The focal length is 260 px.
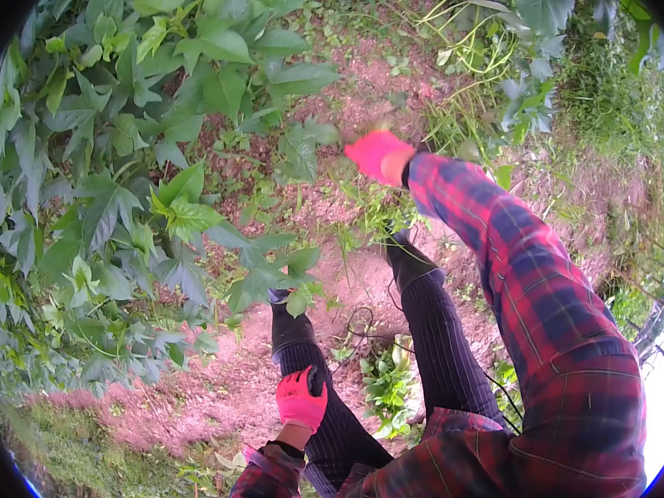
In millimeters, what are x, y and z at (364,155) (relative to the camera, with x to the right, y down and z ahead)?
(58, -165, 429)

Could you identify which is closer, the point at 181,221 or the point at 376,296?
the point at 181,221

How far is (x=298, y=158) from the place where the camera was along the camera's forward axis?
37.4cm

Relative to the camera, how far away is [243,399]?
962 millimetres

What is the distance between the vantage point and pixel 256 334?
3.054ft

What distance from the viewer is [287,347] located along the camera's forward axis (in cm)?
63.7

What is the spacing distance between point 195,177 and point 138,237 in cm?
12.4

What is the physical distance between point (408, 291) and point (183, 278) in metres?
0.51

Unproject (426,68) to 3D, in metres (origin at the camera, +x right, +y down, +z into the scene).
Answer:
(0.222, -0.431, 0.466)

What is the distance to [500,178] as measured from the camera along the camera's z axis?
0.47 metres

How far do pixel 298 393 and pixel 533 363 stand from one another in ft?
1.29

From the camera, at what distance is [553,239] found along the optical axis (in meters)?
0.19

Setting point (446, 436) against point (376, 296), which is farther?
point (376, 296)

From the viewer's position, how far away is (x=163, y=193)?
25.1 cm

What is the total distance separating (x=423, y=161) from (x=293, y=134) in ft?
0.66

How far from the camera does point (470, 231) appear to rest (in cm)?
26.3

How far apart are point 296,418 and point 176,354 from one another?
51.3 cm

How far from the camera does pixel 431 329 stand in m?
0.44

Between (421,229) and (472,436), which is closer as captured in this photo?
(472,436)

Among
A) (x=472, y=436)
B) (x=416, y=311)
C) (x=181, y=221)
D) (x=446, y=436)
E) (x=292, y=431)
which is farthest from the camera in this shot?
(x=416, y=311)

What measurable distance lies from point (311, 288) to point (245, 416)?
0.87m

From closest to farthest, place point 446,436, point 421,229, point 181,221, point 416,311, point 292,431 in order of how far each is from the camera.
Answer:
1. point 446,436
2. point 181,221
3. point 292,431
4. point 416,311
5. point 421,229

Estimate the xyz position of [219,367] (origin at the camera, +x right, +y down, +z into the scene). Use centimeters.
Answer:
(-48.7, 50.7, 93.6)
